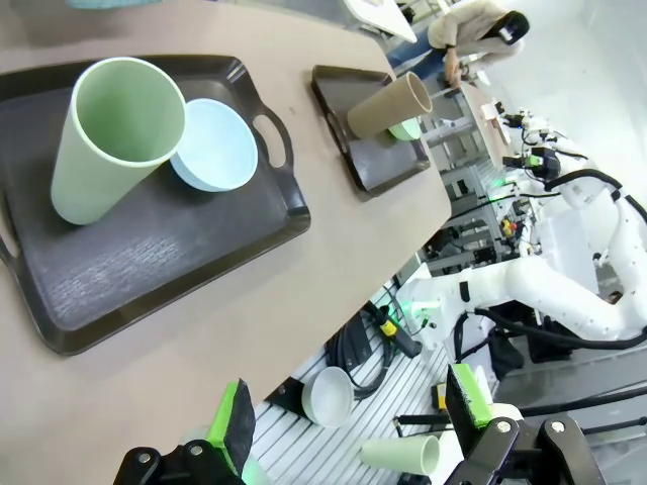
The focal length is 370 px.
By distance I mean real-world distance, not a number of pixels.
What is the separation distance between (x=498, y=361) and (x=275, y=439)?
6.980 ft

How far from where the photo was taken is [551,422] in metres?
0.08

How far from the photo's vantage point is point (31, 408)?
0.746 ft

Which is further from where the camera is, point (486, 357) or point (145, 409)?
point (486, 357)

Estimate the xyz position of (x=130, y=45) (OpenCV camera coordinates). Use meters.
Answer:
(-0.251, -0.265, 0.384)

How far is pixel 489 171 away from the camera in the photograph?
2.37 m

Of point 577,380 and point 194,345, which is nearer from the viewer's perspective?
point 194,345

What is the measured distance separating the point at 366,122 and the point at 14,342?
0.68 metres

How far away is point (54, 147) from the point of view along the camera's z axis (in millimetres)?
292

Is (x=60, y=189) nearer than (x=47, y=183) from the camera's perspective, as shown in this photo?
Yes

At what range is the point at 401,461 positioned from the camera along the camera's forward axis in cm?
65.9

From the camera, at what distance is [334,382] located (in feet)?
2.13

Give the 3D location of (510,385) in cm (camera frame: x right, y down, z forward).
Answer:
(214.3, 157.0, 361.9)

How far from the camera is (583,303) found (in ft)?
2.34

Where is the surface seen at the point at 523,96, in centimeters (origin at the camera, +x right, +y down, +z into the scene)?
(246.5, -186.1, 377.6)

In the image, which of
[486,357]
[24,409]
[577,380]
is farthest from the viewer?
[577,380]

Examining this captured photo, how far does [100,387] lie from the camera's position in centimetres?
28.5

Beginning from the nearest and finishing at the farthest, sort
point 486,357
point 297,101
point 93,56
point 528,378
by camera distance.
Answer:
point 93,56, point 297,101, point 486,357, point 528,378

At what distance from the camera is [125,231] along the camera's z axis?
34.0 centimetres

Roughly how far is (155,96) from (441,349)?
111.4cm

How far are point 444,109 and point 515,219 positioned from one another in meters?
2.03

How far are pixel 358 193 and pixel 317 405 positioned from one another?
39.9cm

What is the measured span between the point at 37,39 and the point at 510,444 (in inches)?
20.58
